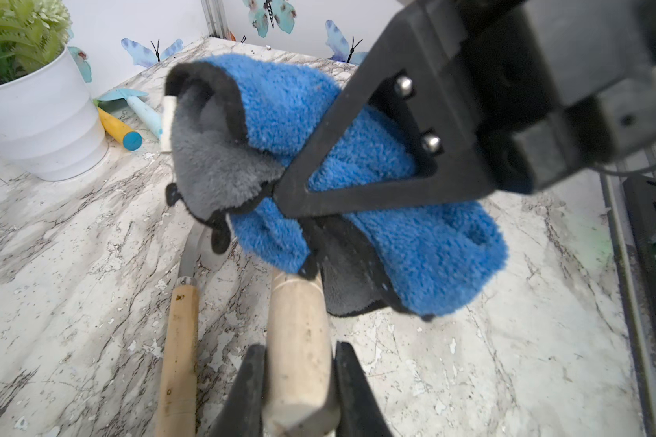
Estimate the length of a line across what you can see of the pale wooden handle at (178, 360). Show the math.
Actual size ≈ 2.2 cm
Edge pixels: (163, 360), (195, 362)
Size in the image = sqrt((195 - 163)^2 + (362 - 360)^2) = 32 px
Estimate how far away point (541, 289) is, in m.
0.215
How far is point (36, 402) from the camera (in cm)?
18.8
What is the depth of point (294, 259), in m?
0.105
